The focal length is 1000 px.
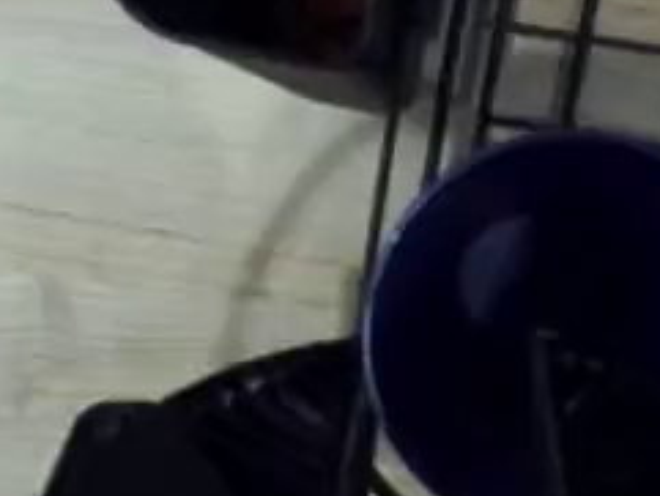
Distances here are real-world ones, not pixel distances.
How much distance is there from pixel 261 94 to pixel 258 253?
0.049 metres

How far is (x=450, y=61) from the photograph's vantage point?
0.883 feet

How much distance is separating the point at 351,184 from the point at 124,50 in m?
0.081

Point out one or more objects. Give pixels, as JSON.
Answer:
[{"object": "purple cup", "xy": [570, 327]}]

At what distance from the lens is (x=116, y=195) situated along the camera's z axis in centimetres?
31.7

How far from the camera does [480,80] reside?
302mm

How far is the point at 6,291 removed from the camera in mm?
322

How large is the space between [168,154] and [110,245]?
0.033 metres

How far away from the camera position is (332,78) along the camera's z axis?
0.653 feet

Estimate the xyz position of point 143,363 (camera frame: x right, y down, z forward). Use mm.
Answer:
(-57, 36, 317)

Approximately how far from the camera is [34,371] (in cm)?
32.1

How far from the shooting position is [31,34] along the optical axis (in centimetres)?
32.0

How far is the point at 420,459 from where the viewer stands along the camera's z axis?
7.73 inches

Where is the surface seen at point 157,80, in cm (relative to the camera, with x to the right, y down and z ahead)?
(-5.2, -5.1, 31.5)

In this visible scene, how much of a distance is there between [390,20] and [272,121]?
0.123 meters
